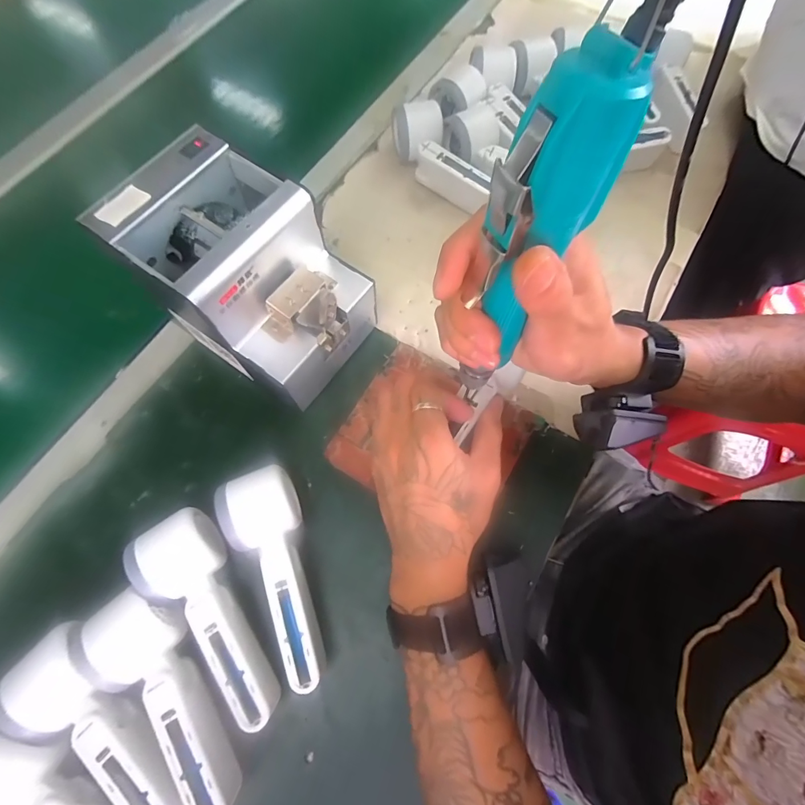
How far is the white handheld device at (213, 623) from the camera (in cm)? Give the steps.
Edge pixels: (151, 527), (273, 711)
True size ≈ 17.0 cm
Size in pixels = √((273 − 151)² + (711 − 527)²) = 221 px
Focal length ≈ 400 px
Depth = focal length × true size / size in pixels = 400 × 17.0 / 221 = 30.8 cm
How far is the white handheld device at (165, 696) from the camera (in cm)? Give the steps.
Edge pixels: (130, 587), (211, 804)
True size ≈ 16.8 cm
Size in pixels = √((211 − 130)² + (804 − 587)²) = 232 px
Depth = focal length × true size / size in pixels = 400 × 16.8 / 232 = 29.0 cm
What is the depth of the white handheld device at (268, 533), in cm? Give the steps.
Edge pixels: (246, 473), (316, 687)
True size ≈ 18.1 cm
Size in pixels = √((316 − 246)² + (687 − 473)²) = 225 px
Depth = focal length × true size / size in pixels = 400 × 18.1 / 225 = 32.2 cm
